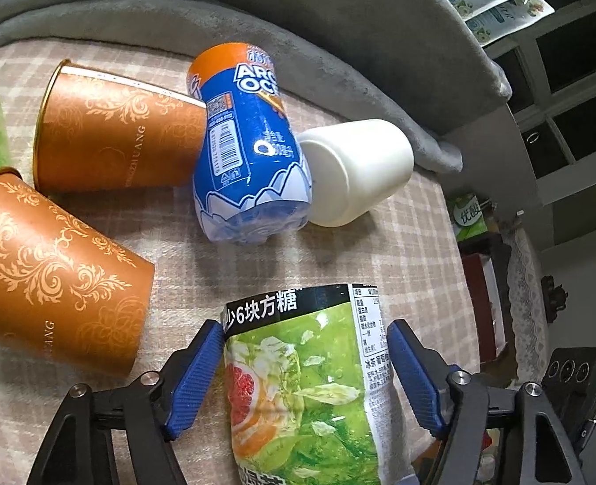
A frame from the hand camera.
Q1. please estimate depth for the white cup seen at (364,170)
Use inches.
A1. 6.3 in

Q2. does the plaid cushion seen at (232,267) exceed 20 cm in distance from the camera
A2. no

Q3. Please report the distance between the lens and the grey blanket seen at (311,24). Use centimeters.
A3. 21.1 cm

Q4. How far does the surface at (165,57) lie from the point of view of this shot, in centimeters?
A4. 17.4 cm

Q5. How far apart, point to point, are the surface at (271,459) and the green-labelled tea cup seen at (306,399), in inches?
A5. 1.2 in

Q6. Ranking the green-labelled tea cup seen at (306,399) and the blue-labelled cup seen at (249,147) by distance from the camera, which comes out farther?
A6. the blue-labelled cup

